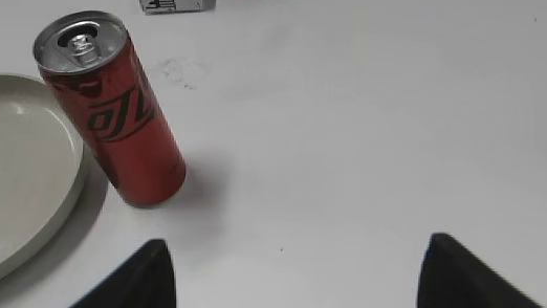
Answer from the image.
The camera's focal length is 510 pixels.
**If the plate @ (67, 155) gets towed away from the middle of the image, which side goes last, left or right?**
right

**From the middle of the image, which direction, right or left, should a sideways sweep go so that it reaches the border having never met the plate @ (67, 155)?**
right

